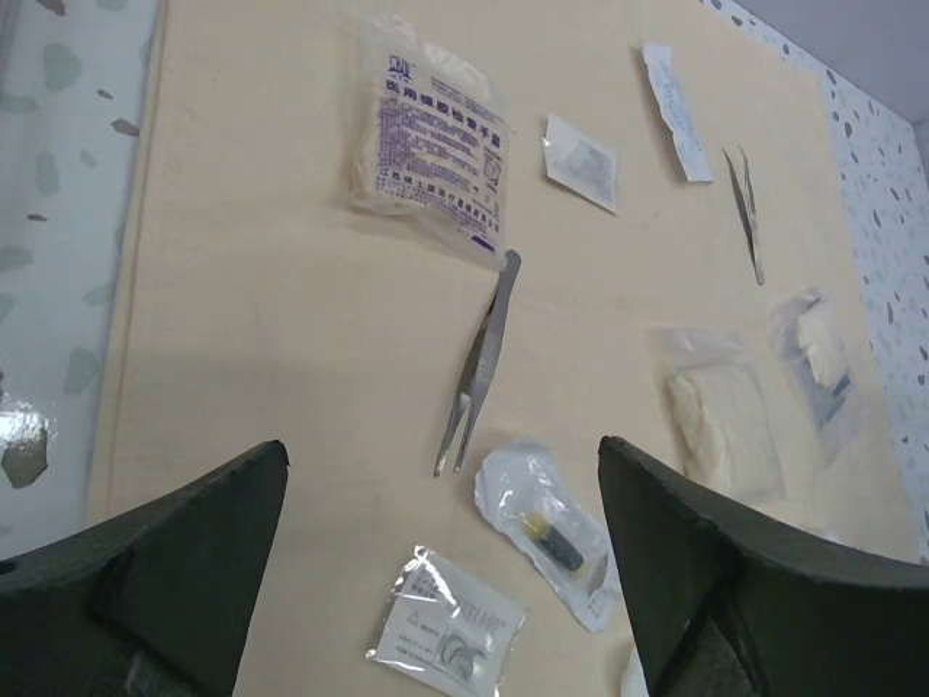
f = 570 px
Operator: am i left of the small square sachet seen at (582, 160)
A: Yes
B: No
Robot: A
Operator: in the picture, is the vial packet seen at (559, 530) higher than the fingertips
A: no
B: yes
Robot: A
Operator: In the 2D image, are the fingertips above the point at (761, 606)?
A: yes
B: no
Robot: A
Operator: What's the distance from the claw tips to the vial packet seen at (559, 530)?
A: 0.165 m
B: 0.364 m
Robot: A
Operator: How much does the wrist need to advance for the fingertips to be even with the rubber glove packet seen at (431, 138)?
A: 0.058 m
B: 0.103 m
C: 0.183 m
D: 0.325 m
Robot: C
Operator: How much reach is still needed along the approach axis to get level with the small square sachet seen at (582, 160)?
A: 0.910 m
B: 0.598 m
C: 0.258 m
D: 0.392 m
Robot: C
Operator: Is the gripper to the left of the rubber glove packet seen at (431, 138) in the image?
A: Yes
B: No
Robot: B
